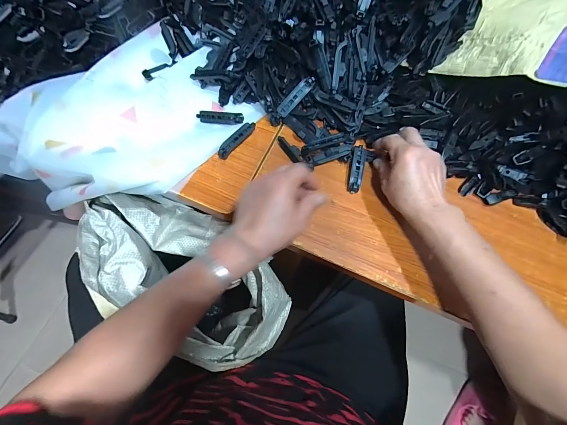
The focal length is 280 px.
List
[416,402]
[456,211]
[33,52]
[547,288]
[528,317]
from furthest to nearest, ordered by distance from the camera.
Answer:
[416,402] → [33,52] → [547,288] → [456,211] → [528,317]

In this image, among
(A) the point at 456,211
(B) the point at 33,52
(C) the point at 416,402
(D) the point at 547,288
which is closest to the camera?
(A) the point at 456,211

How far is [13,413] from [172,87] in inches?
17.05

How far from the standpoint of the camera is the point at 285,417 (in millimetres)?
276

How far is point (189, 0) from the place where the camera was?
498 millimetres

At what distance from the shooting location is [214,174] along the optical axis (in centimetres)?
42.5

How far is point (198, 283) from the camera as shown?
276 mm

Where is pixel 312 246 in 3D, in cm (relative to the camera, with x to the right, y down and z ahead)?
(4.0, 4.7, 39.2)

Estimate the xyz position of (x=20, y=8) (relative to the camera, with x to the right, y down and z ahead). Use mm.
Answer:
(-417, -324, 446)

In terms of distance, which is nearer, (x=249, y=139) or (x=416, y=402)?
(x=249, y=139)

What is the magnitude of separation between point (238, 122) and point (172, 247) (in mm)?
250

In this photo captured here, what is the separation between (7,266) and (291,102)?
1082 millimetres

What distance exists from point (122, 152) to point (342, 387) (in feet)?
1.569

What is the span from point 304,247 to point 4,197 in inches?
35.11

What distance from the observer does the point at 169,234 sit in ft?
1.723

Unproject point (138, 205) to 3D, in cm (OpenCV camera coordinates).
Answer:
(-26.4, -1.2, 51.2)

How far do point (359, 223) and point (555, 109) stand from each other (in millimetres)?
310

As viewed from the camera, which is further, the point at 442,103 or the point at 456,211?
the point at 442,103

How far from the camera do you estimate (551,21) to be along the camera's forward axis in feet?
1.230

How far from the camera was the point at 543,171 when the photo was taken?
0.427 m

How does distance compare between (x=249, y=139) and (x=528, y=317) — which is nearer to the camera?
(x=528, y=317)

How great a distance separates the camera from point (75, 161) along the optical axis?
403 mm

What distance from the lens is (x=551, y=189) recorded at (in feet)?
1.385
